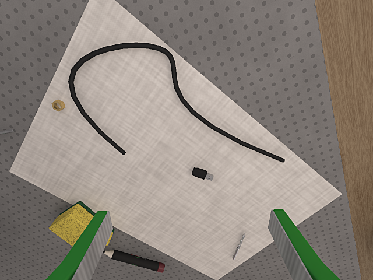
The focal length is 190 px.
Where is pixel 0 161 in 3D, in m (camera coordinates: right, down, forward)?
(-0.291, 0.033, 0.299)

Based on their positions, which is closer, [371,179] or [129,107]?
[129,107]

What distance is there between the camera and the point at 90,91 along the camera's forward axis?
0.250 meters

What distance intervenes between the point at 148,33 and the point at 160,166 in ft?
0.593

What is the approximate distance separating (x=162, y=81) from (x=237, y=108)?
0.105 metres

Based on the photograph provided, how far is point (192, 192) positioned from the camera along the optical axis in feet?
1.034

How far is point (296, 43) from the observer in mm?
223

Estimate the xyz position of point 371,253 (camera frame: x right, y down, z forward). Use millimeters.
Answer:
(1631, 994, 1682)

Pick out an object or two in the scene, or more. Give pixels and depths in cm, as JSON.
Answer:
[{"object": "plug", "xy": [202, 174], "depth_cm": 28.8}, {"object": "hex key", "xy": [7, 131], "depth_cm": 27.3}, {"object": "marker", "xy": [135, 260], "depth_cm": 37.2}, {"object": "nut", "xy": [55, 106], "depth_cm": 25.6}, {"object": "sponge", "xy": [73, 223], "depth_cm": 30.5}]

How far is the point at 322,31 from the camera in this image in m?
0.997

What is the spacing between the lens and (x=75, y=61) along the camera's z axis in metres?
0.235

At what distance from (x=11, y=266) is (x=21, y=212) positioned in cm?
17.4

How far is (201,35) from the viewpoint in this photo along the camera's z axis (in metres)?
0.221

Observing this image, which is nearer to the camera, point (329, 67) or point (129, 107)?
point (129, 107)

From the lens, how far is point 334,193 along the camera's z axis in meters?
0.311

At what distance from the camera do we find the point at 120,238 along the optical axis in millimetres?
365

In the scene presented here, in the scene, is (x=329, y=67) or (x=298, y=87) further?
(x=329, y=67)

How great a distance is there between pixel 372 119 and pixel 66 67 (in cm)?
161.0
